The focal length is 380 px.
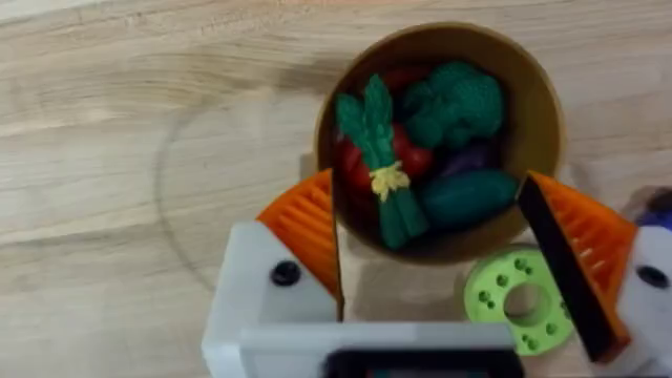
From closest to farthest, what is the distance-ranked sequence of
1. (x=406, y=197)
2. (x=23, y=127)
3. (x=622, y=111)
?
(x=406, y=197) → (x=622, y=111) → (x=23, y=127)

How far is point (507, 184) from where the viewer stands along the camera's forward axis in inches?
9.81

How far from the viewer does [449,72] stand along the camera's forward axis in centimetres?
26.1

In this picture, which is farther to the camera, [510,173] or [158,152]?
[158,152]

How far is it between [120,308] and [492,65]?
355mm

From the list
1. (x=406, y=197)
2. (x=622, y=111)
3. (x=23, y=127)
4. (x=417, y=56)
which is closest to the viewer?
(x=406, y=197)

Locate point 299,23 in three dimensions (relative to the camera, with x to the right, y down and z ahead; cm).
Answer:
(-2.9, -14.7, 33.2)

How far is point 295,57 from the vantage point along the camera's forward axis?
0.331 meters

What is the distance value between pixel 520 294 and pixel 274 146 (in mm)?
239

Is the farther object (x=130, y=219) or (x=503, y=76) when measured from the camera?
(x=130, y=219)

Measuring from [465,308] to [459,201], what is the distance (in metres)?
0.118

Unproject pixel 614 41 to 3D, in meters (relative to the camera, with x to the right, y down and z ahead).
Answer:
(0.236, -0.127, 0.320)

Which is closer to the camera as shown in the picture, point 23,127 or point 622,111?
point 622,111

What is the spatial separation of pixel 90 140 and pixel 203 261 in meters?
0.148

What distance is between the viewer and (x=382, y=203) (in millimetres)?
252

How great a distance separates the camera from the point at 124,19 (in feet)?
1.115

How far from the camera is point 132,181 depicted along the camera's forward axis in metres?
0.336

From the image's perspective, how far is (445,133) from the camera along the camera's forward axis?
26.3 cm

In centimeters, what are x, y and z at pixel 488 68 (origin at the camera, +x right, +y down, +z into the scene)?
(10.8, -8.6, 26.4)

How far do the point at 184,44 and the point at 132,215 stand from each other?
0.157 metres

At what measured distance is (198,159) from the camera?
1.093ft

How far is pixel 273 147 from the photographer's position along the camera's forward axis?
330 mm

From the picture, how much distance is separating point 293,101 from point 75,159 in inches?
7.90
